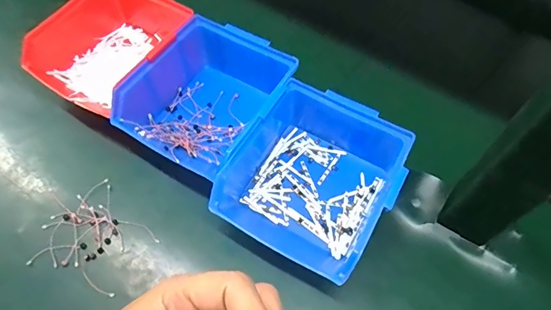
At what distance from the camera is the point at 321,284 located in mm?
342

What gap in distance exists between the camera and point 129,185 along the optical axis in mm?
379

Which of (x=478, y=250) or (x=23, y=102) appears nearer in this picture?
(x=478, y=250)

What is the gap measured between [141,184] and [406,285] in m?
0.252

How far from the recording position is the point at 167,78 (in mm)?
402

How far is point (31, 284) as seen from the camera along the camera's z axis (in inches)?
13.07

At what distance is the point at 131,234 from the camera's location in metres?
0.354

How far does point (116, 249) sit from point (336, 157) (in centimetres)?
21.5

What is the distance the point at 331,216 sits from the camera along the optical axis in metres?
0.362

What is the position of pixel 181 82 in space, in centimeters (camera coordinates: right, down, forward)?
(-9.8, -7.5, 42.1)

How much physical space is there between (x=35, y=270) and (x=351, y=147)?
29.8cm

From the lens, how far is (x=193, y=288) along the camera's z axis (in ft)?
0.695

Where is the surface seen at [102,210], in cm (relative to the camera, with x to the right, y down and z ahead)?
(-15.4, 5.0, 36.0)

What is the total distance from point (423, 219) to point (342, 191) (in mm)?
76

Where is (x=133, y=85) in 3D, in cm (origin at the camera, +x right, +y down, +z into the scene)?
(-12.8, -6.2, 36.6)

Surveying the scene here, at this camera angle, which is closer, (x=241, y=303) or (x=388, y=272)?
(x=241, y=303)

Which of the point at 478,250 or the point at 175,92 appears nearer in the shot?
the point at 478,250

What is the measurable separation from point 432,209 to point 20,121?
411 mm

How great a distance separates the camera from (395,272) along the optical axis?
34.8cm

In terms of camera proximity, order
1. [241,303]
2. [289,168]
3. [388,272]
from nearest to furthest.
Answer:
1. [241,303]
2. [388,272]
3. [289,168]

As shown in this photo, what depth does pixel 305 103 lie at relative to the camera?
403mm

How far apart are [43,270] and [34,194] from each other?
0.073 metres

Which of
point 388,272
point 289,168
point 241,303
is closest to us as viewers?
point 241,303
